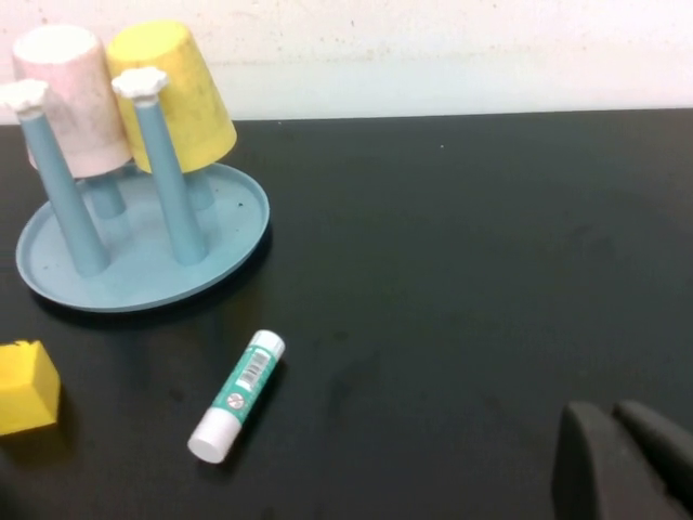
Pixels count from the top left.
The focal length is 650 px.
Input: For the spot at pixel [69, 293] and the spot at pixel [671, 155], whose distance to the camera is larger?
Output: The spot at pixel [671, 155] is deeper.
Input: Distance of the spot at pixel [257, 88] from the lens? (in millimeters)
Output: It's 628 millimetres away.
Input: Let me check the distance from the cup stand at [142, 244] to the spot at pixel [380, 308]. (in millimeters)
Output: About 184 millimetres.
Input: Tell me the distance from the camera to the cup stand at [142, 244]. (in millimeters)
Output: Estimated at 479 millimetres.
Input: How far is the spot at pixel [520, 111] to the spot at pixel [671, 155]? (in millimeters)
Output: About 147 millimetres.
